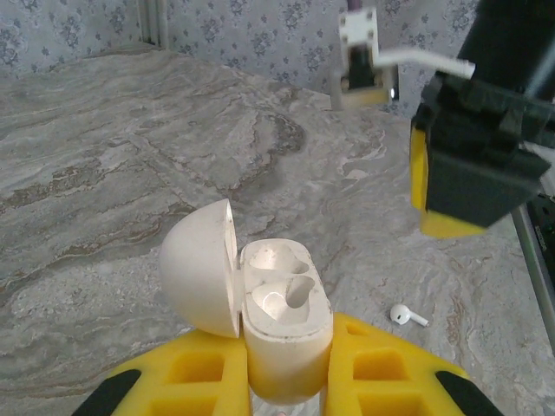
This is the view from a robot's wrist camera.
please estimate depth for the white charging case at pixel (x=284, y=316)
A. 111 millimetres
B. 74 millimetres
C. 164 millimetres
Answer: B
How much extra depth does the point at (x=519, y=310) have over the point at (x=37, y=302)?
A. 14 millimetres
B. 146 millimetres
C. 67 millimetres
D. 30 millimetres
Answer: C
Estimate how far from the lens the point at (x=222, y=26) is.
A. 4315 millimetres
B. 1282 millimetres
C. 2352 millimetres
D. 699 millimetres
Answer: D
